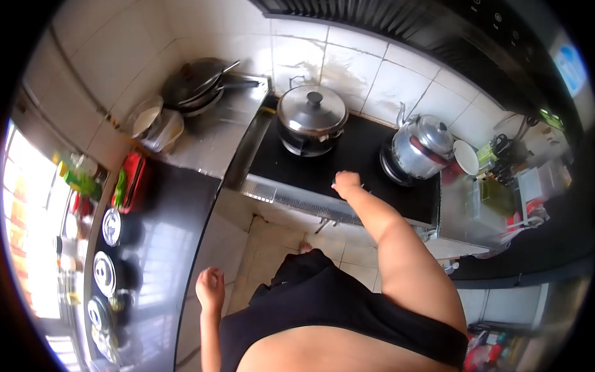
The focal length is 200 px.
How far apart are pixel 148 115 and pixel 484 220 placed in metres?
1.450

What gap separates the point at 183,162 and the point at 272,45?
560mm

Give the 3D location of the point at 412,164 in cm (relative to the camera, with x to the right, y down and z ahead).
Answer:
(40.0, -7.3, 60.0)

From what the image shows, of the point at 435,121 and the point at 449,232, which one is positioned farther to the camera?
the point at 449,232

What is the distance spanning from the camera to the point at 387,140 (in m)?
0.695

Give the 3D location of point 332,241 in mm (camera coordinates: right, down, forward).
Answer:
(237, 383, 1314)

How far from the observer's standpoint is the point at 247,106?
0.779 m

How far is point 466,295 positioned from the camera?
3.432 feet

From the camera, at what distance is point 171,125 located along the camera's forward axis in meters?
0.607

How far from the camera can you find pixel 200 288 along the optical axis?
38.7 cm

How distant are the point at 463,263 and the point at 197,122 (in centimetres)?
183.9

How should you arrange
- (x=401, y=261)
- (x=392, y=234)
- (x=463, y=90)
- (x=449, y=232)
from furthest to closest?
(x=449, y=232) > (x=463, y=90) > (x=392, y=234) > (x=401, y=261)

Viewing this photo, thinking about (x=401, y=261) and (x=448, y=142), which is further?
(x=448, y=142)

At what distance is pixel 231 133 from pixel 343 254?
108.5cm

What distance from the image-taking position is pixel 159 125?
577 mm

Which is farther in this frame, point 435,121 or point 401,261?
point 435,121

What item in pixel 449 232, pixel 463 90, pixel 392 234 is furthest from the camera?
pixel 449 232

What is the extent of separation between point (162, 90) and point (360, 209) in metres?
0.892

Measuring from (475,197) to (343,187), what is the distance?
2.300ft

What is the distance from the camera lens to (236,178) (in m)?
0.852

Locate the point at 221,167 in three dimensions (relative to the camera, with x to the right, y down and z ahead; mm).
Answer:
(-269, -66, 665)

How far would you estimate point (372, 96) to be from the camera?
698mm

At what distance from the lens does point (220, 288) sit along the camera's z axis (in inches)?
16.39
